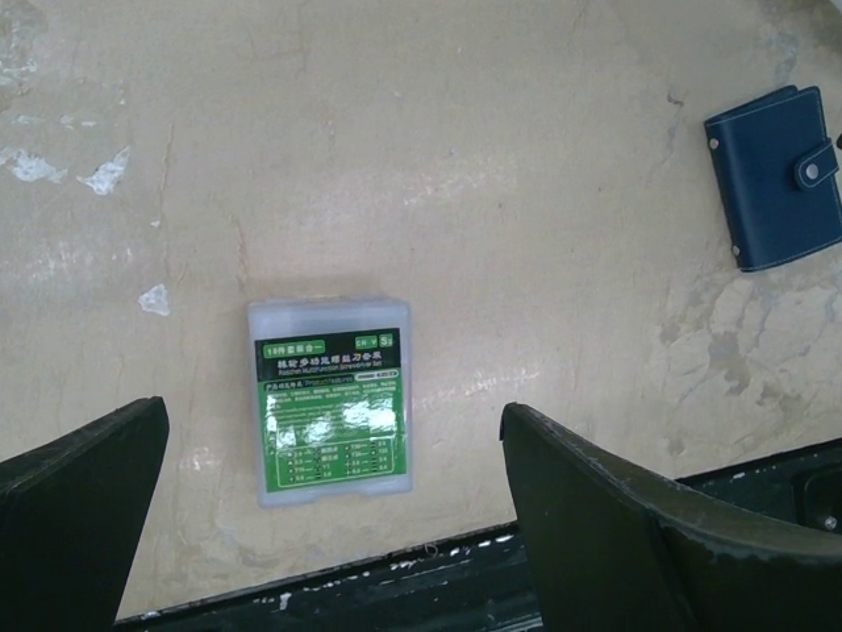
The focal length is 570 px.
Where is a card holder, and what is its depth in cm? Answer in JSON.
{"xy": [774, 158], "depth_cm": 36.0}
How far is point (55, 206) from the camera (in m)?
0.295
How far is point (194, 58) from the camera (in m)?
0.300
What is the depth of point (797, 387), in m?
0.406
